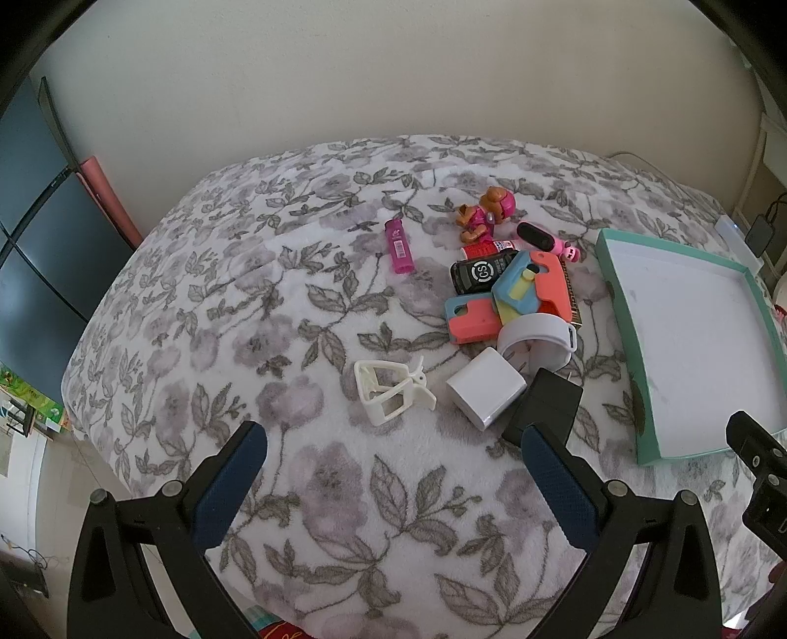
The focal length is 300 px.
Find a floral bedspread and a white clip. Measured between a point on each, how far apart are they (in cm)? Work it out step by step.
Floral bedspread: at (413, 527), depth ≈ 17.5 cm
White clip: at (411, 385), depth ≈ 23.0 cm
Difference in the image plane ≈ 9.1 cm
Depth difference = 23.0 - 17.5 = 5.5 cm
Total distance = √(difference in the image plane² + depth difference²) = √(9.1² + 5.5²) = 10.6 cm
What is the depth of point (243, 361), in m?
0.273
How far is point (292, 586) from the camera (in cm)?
15.7
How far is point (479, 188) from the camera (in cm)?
35.2
